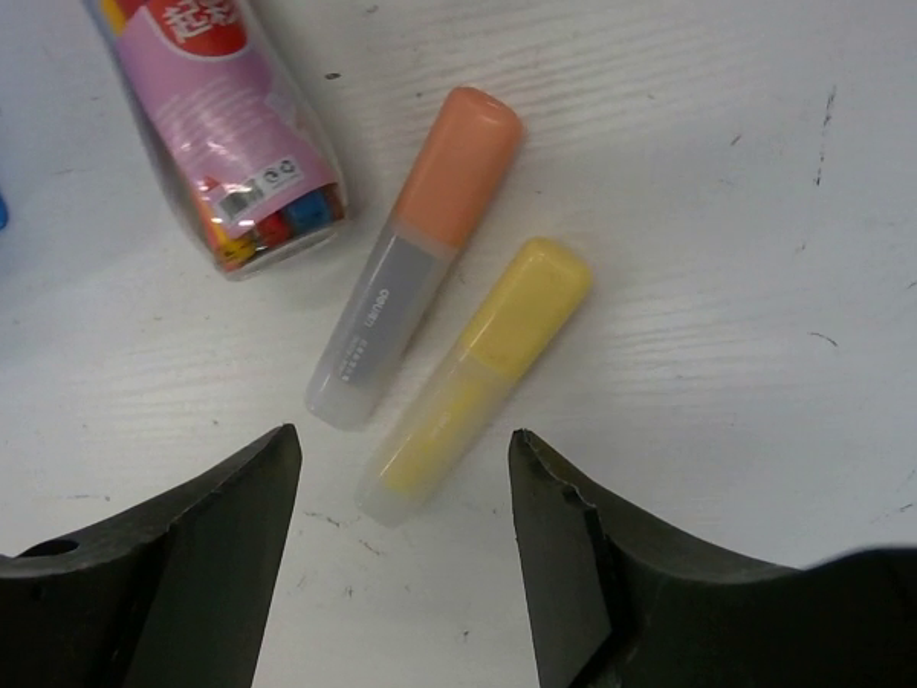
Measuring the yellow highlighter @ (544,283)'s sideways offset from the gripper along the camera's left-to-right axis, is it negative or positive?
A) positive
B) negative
A
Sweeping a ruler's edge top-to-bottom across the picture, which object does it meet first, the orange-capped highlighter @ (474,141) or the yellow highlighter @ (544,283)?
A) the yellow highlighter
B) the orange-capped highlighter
B
